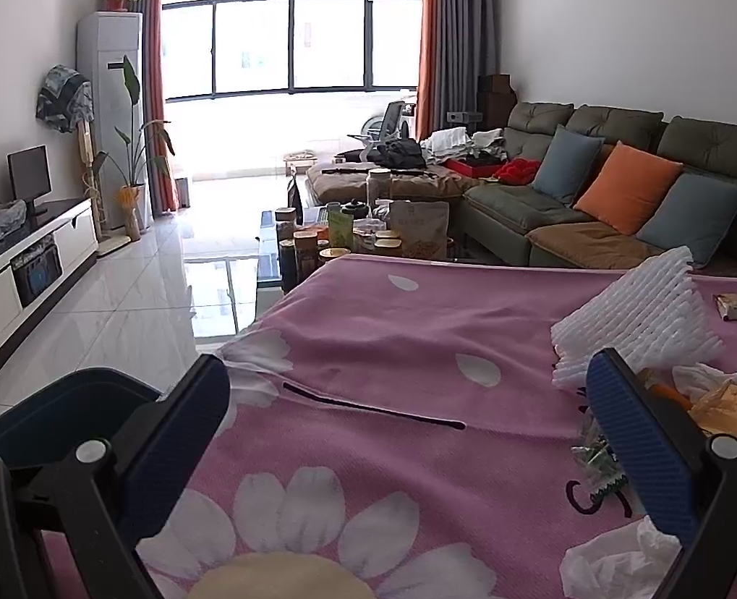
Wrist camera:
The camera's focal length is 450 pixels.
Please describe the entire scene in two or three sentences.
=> In the foreground, two dark gripper jaws frame a surface covered by a pink cloth with white flowers, with white foam netting and crumpled wrappers on the right and a dark container on the left. Beyond it is a bright living room with a dark sofa bearing blue and orange cushions, a low table crowded with jars and packages, and a screen on a cabinet. Large windows at the back let in daylight, with curtains and a potted plant nearby.
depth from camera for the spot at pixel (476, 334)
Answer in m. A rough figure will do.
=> 0.3 meters
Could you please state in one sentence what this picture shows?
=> The picture shows a gripper's two jaws over a table covered with a pink floral cloth and scattered packaging, with a living room beyond it.
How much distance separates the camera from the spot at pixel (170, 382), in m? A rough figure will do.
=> 1.4 meters
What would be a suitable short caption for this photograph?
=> Gripper above a pink floral tablecloth in a living room
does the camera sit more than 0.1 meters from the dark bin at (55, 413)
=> yes
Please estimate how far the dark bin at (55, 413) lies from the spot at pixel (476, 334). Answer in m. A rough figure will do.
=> 0.4 meters
